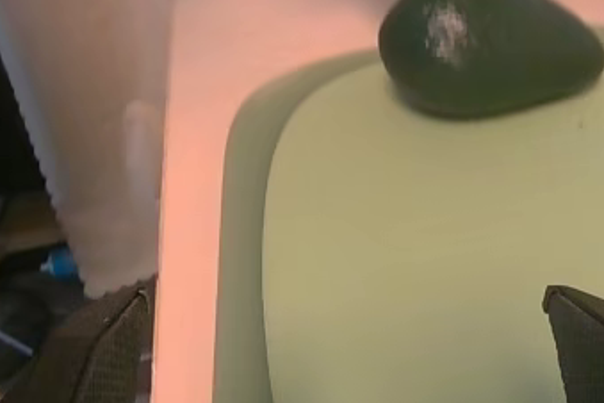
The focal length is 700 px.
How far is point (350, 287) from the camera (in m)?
0.24
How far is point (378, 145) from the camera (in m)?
0.30
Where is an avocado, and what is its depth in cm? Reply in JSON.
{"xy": [473, 47], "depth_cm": 27.8}
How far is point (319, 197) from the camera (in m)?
0.28
